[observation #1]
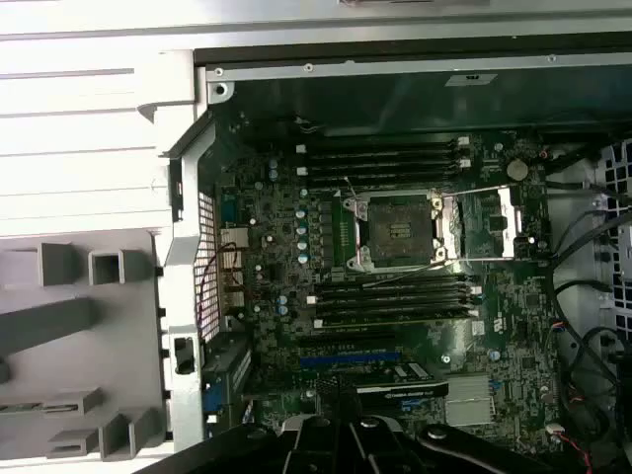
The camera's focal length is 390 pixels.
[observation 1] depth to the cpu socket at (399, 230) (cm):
36
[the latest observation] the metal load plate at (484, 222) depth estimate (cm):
37
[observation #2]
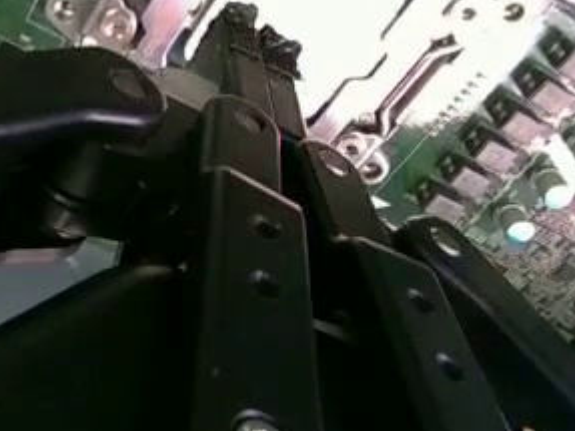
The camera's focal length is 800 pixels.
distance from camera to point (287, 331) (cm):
8
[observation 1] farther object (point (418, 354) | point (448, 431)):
point (418, 354)
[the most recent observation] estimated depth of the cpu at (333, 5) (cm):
18
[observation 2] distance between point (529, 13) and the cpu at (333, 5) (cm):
5
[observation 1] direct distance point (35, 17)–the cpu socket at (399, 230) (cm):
41
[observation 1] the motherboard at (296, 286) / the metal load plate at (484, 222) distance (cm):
19
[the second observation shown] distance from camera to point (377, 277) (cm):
10
